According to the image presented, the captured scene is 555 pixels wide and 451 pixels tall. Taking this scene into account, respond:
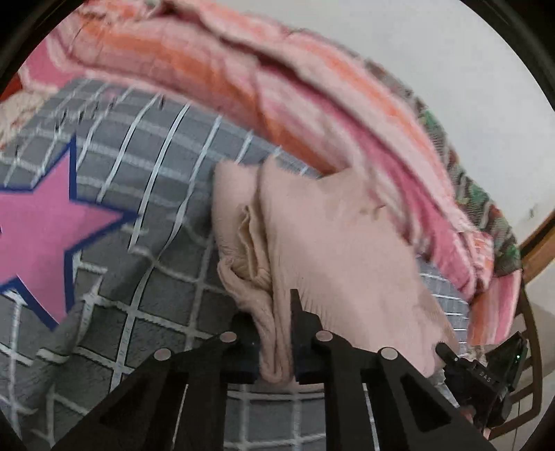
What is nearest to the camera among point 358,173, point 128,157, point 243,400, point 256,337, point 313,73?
point 256,337

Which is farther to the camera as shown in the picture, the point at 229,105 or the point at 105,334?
the point at 229,105

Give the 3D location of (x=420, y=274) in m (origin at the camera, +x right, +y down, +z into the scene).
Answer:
(0.286, 0.066, 0.343)

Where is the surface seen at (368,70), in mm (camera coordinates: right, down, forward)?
(171, -312, 268)

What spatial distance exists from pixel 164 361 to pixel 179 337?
0.061 m

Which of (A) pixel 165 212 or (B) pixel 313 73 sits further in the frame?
(B) pixel 313 73

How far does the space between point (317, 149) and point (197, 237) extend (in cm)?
21.1

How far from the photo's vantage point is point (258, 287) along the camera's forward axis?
0.117 m

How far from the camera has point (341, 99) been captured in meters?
0.233

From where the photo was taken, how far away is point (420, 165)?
275mm

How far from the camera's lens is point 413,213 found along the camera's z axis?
32.0 cm

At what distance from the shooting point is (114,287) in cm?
9.3

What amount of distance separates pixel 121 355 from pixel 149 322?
0.098 ft

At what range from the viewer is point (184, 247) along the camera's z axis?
15.0 centimetres

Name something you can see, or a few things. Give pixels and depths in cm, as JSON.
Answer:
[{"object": "grey checked bedspread", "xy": [146, 333], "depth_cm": 10.5}]

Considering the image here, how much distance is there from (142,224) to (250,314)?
0.375 feet

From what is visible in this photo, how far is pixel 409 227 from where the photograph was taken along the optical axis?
1.113 feet

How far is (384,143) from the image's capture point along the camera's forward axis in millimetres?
263
